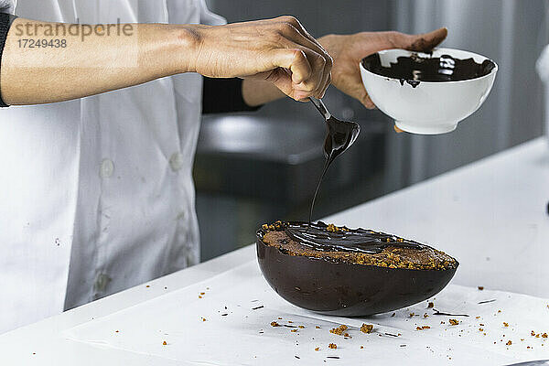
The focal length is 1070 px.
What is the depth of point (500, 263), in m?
1.288
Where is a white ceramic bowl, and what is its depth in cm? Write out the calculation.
Location: (427, 94)
Edges: (369, 94), (486, 96)
Apparent size = √((486 − 369)² + (96 − 94)²) = 117 px
Physical size ≈ 13.2 cm
Depth = focal length × physical size ÷ apparent size = 1070 × 13.2 ÷ 117 = 120.7 cm
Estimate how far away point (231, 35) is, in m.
1.000
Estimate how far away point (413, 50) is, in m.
1.317
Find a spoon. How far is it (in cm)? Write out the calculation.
Location: (336, 133)
Edges: (320, 99), (344, 151)
Apparent size = √((344 − 320)² + (151 − 99)²) = 57 px
Physical size ≈ 6.2 cm
Depth = focal length × physical size ÷ apparent size = 1070 × 6.2 ÷ 57 = 116.4 cm
